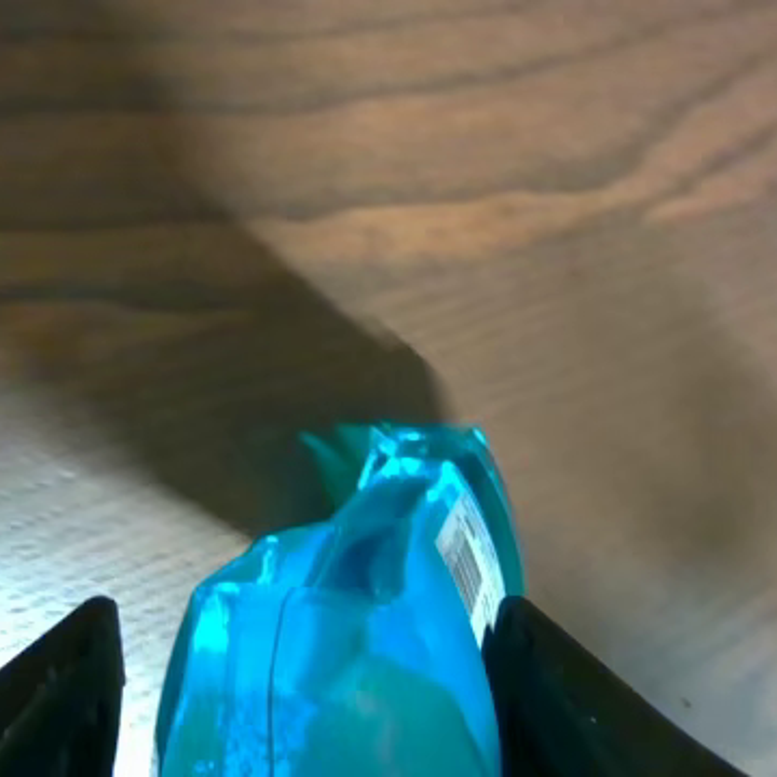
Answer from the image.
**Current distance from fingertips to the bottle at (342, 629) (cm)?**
2.0 cm

